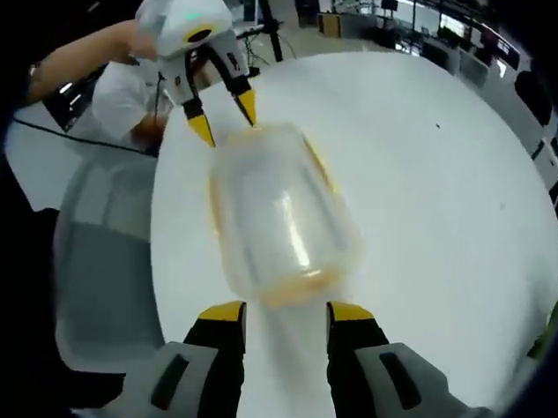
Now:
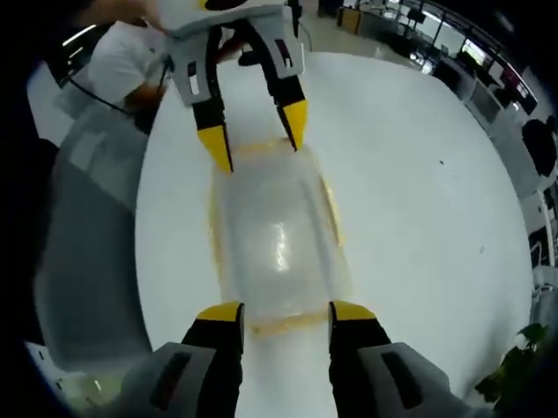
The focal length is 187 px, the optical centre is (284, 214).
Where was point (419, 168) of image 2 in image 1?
[414, 134]
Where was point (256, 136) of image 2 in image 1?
[252, 134]
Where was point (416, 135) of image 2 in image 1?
[406, 106]
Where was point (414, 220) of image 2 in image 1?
[420, 181]
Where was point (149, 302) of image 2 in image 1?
[161, 297]
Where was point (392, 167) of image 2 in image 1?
[386, 136]
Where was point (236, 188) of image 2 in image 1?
[238, 179]
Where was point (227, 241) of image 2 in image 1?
[232, 226]
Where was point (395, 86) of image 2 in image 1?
[379, 70]
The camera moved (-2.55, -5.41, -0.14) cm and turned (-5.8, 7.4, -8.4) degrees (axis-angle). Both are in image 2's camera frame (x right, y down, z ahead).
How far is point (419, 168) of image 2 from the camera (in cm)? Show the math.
In image 1: (414, 134)
Lens distortion: too large to triangulate
Depth ≈ 27.4 cm
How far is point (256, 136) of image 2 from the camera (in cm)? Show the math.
In image 1: (252, 134)
Lens distortion: too large to triangulate
Depth ≈ 28.6 cm
